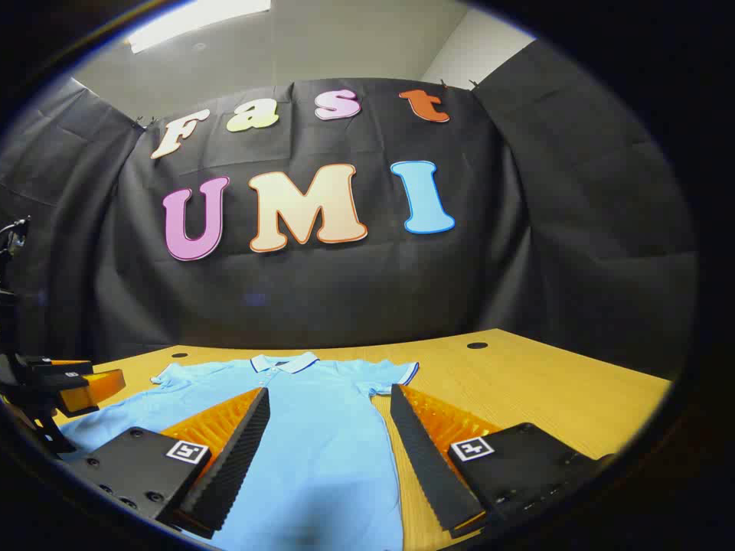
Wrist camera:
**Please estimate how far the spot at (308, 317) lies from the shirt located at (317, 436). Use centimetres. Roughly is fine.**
Approx. 47 centimetres.

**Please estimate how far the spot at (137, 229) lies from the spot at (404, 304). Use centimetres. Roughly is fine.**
Approx. 103 centimetres.

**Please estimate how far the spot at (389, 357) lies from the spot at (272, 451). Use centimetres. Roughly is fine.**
Approx. 39 centimetres.

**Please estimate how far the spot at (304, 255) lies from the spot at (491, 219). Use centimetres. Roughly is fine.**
Approx. 64 centimetres.

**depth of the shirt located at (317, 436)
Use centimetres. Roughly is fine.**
Approx. 25 centimetres.

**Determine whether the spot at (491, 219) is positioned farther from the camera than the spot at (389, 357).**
Yes.

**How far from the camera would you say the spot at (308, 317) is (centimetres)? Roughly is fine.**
Approx. 70 centimetres.

